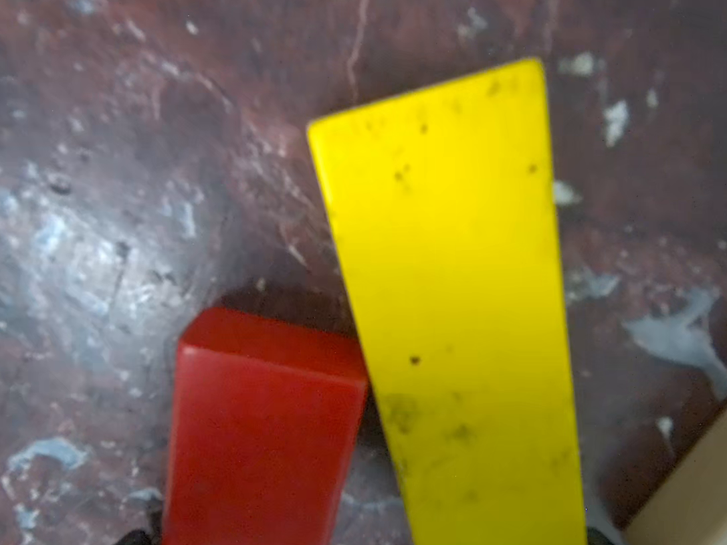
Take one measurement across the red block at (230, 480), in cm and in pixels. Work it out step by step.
Physical size ≈ 2.8 cm
Edge pixels: (169, 466), (337, 505)
Size in pixels = sqrt((337 - 169)^2 + (505 - 466)^2) = 172 px
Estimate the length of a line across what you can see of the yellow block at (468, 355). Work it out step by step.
Physical size ≈ 2.9 cm
Edge pixels: (372, 380), (566, 331)
Size in pixels = sqrt((566 - 372)^2 + (380 - 331)^2) = 200 px
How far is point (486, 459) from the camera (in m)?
0.073
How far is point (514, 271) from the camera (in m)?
0.063
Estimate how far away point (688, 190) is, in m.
0.073
